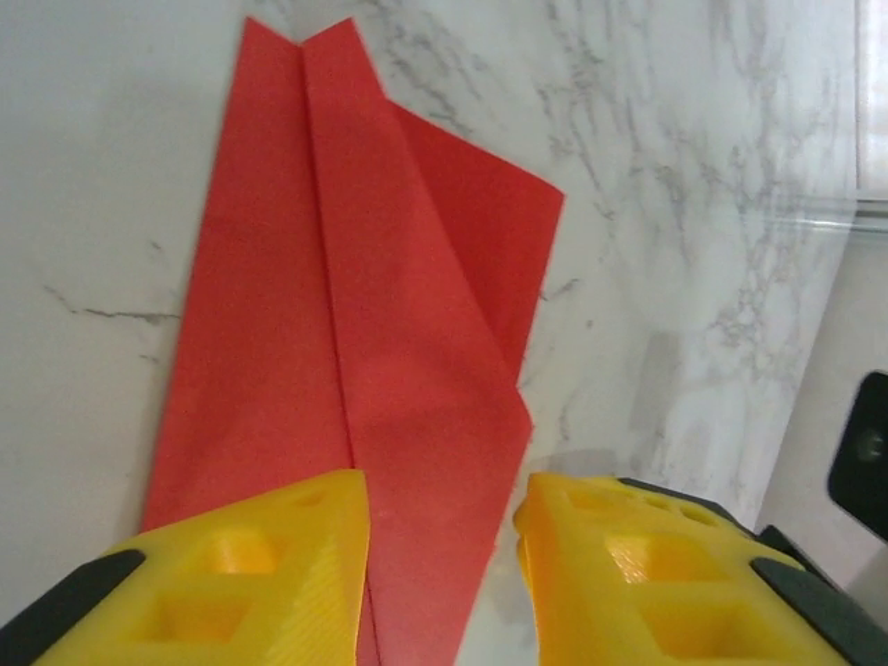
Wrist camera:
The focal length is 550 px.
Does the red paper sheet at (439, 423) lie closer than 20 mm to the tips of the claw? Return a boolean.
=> False
